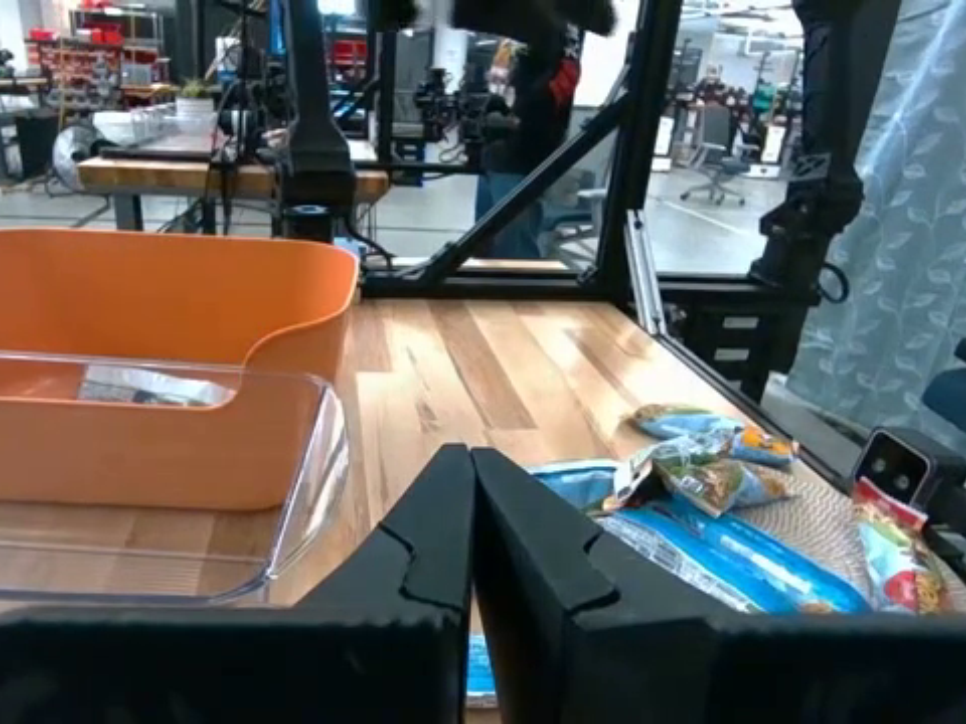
Input: Are my fingertips within 300 millimetres of the orange bin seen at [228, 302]? (Y/N)
Output: N
